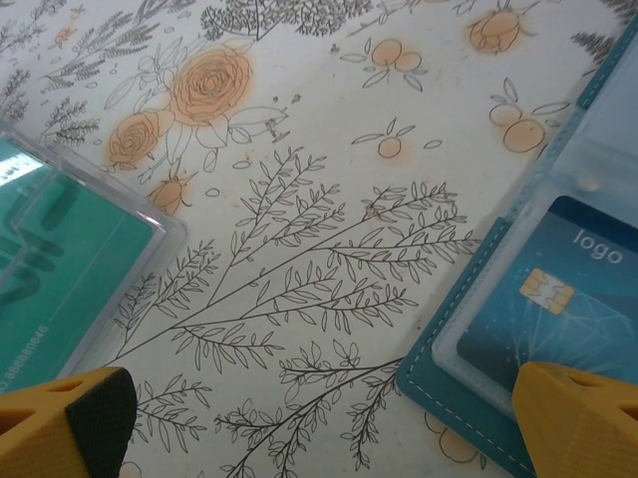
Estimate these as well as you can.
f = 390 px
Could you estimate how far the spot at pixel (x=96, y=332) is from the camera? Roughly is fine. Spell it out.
six inches
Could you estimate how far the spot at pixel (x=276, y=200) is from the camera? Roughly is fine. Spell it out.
six inches
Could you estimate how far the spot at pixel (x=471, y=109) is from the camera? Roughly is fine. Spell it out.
five inches
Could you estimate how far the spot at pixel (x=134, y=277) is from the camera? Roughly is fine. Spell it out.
six inches
